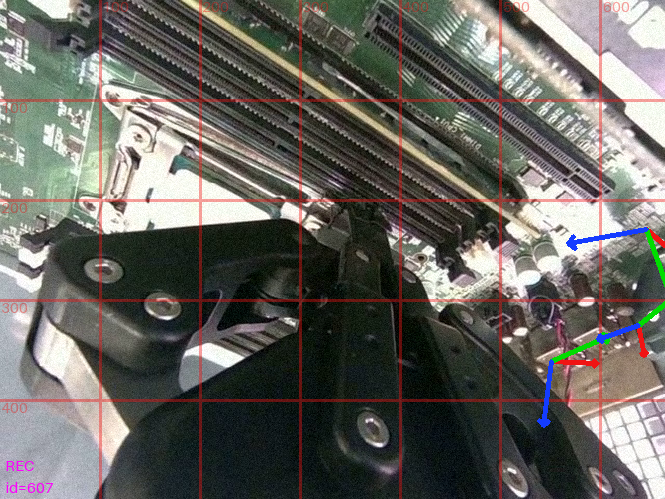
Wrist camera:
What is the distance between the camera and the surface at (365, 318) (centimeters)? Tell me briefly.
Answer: I'd say 8.7 centimetres.
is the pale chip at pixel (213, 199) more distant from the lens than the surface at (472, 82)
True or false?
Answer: true
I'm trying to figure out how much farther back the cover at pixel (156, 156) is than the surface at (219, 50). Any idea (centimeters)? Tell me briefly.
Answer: Around 2.4 centimetres, I think.
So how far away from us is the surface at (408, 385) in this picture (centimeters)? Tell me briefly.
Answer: Maybe 8.5 centimetres.
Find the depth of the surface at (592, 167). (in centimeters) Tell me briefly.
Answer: 12.2 centimetres.
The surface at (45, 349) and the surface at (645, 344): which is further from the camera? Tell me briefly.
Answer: It's the surface at (645, 344).
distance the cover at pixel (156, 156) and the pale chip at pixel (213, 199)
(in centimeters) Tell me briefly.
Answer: About 2.4 centimetres.
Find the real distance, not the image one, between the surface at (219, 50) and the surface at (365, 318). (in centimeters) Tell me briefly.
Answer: 8.9 centimetres or so.
